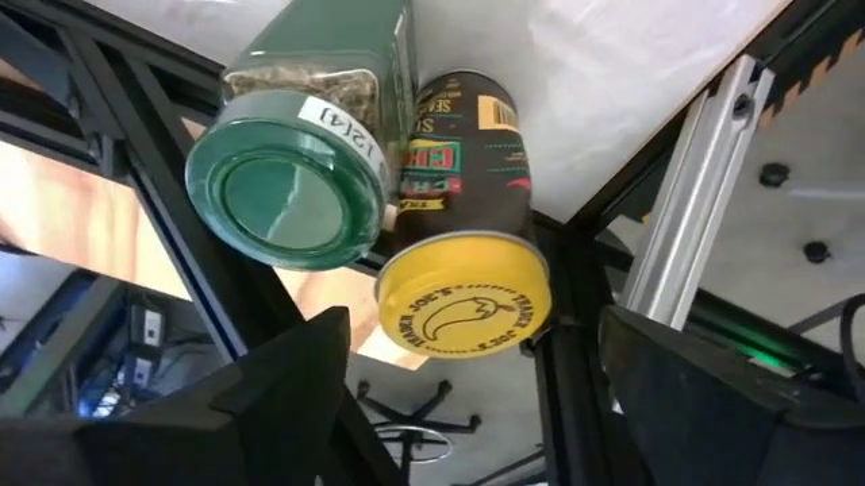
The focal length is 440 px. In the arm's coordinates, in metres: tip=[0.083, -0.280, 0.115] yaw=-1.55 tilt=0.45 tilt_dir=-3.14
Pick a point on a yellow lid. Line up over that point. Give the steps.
Yellow lid: pixel (464, 289)
Spot straight below the gripper: (475, 298)
Error right in the image ≈ -0.003 m
Error up in the image ≈ 0.004 m
Image right, in the arm's axes = (cos(yaw), sin(yaw)) = (cos(-1.55), sin(-1.55)) = (0.021, -1.000)
Image up, in the arm's axes = (-sin(yaw), cos(yaw)) = (1.000, 0.021)
Move = error right · image right + error up · image up = -0.003 · (0.021, -1.000) + 0.004 · (1.000, 0.021) = (0.004, 0.003) m
New position = tip + move = (0.083, -0.280) + (0.004, 0.003) = (0.087, -0.277) m
Length of the move = √(0.004² + 0.003²) = 0.005 m
Lined up before the move (within 0.02 m)? 0.005 < 0.02, so yes
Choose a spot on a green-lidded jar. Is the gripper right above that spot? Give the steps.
Green-lidded jar: pixel (295, 161)
Spot straight below the gripper: (475, 298)
Error right in the image ≈ -0.041 m
Error up in the image ≈ 0.036 m
Image right, in the arm's axes = (cos(yaw), sin(yaw)) = (cos(-1.55), sin(-1.55)) = (0.021, -1.000)
Image up, in the arm's axes = (-sin(yaw), cos(yaw)) = (1.000, 0.021)
Move = error right · image right + error up · image up = -0.041 · (0.021, -1.000) + 0.036 · (1.000, 0.021) = (0.035, 0.042) m
New position = tip + move = (0.083, -0.280) + (0.035, 0.042) = (0.118, -0.238) m
Length of the move = √(0.035² + 0.042²) = 0.055 m
Lined up (within 0.02 m)? 0.055 ≥ 0.02, so no
